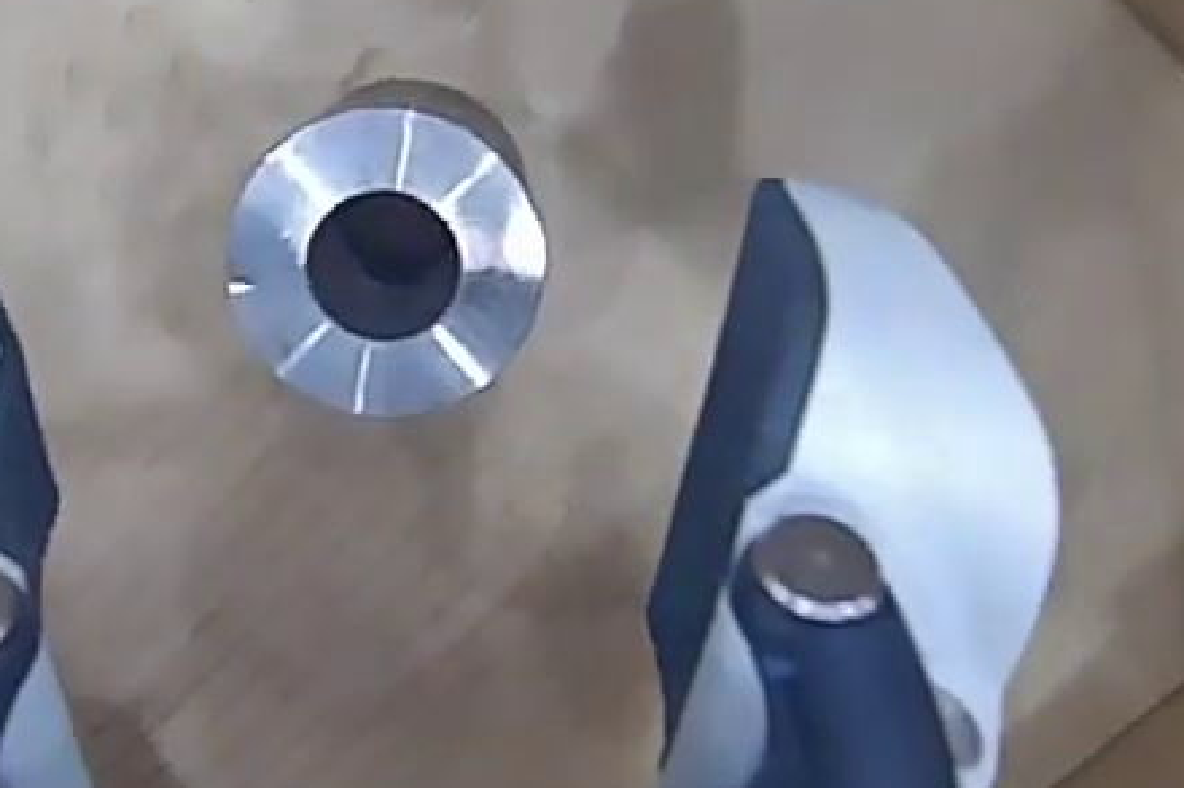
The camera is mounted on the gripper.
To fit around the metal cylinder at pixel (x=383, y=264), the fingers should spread 38 mm.
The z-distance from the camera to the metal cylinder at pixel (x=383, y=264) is 165 mm.
